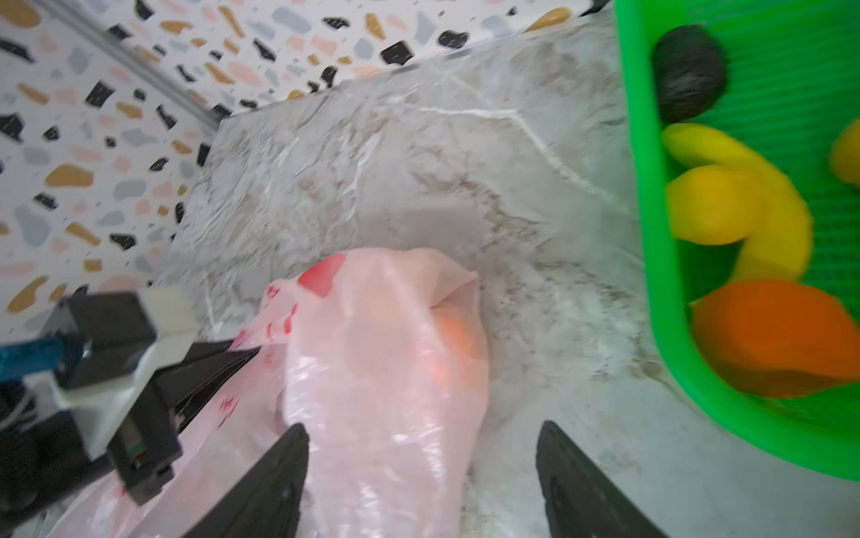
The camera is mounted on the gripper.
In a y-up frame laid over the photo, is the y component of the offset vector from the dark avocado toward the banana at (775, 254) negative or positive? negative
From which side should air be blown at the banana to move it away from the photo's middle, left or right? left
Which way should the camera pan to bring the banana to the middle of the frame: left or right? right
